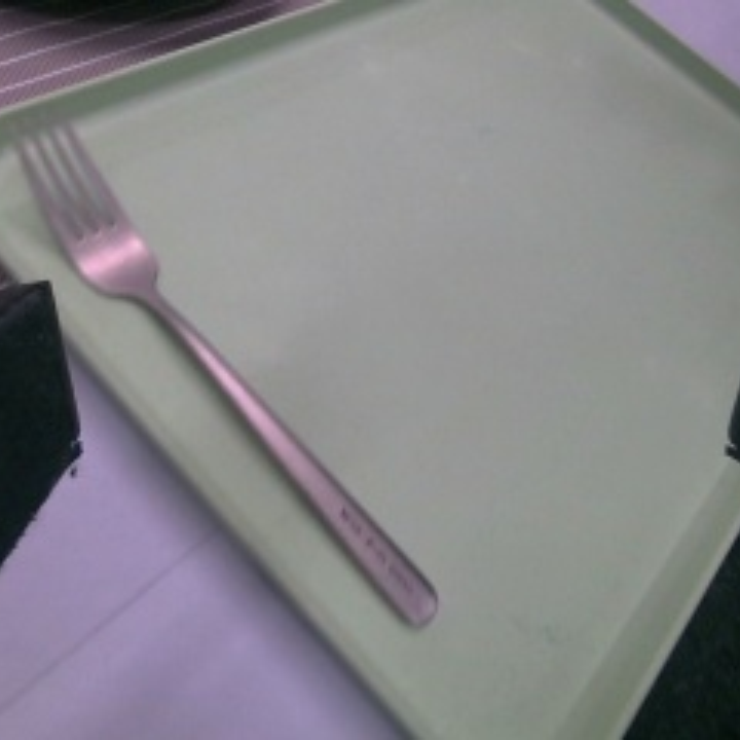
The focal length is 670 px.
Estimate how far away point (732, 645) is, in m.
0.217
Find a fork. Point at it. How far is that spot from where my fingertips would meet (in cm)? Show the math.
Where the fingertips would meet: pixel (387, 341), depth ≈ 10.8 cm
Fork: pixel (229, 383), depth ≈ 20.5 cm
Ahead = object depth - fingertip depth = 20.5 - 10.8 = 9.7 cm
Right of the fingertips ≈ -4.4 cm
Down from the fingertips ≈ 0.9 cm
Distance = √(ahead² + right² + down²) = √(9.7² + (-4.4)² + 0.9²) = 10.7 cm
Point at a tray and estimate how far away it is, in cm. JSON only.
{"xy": [538, 198], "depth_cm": 29.3}
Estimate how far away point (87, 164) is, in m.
0.232
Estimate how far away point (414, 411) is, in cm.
22.0
